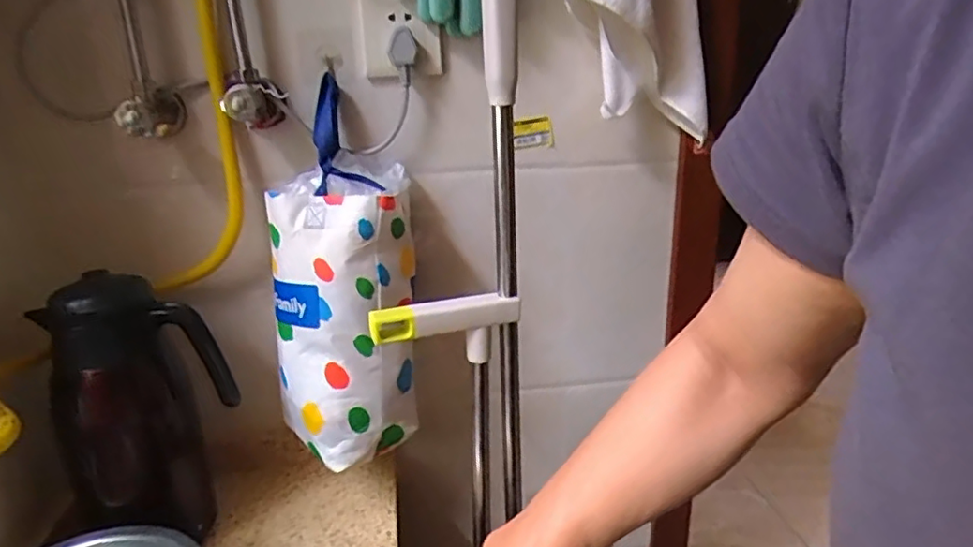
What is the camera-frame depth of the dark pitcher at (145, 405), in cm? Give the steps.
Opposite edges: (103, 269), (103, 530)
Physical size across the view: about 26.9 cm
Size in the image = 530 - 269 = 261 px
Focal length: about 620 px
Depth = focal length * physical size / size in the image = 620 * 26.9 / 261 = 63.9 cm
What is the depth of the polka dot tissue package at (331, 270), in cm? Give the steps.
Opposite edges: (328, 70), (356, 464)
Physical size across the view: about 41.6 cm
Size in the image = sqrt((356 - 328)^2 + (464 - 70)^2) = 395 px
Depth = focal length * physical size / size in the image = 620 * 41.6 / 395 = 65.3 cm
